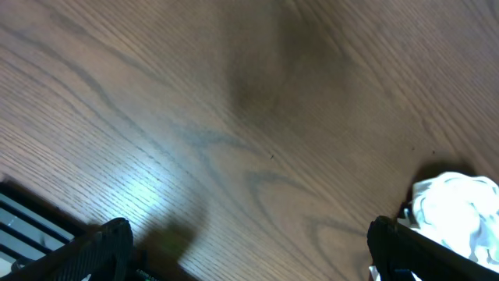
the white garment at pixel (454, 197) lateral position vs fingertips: right: 0.297 metres
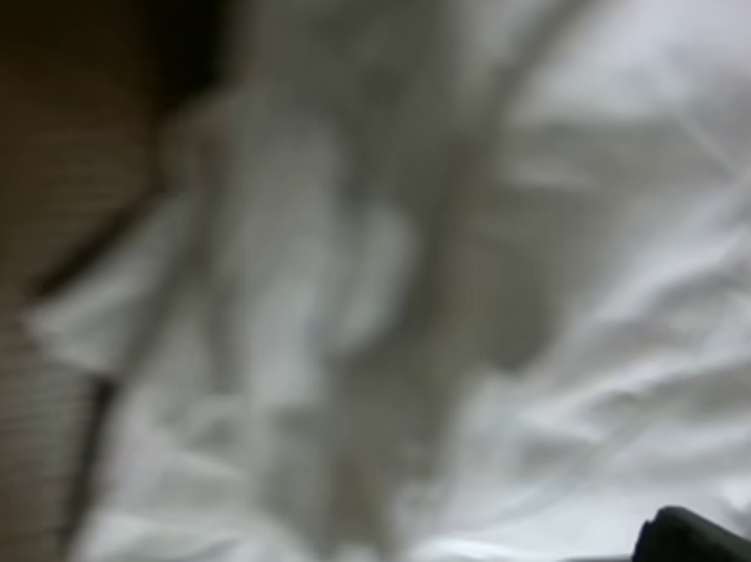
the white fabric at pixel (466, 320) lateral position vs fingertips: right: 0.025 metres
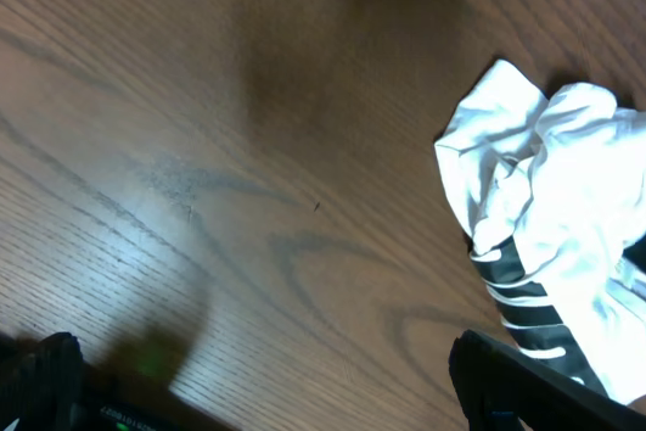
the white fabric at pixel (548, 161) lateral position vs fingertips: right: 0.211 metres
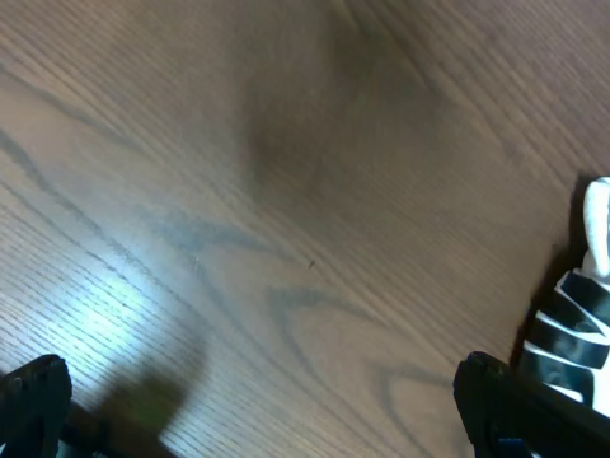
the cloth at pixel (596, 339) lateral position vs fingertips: right: 0.272 metres
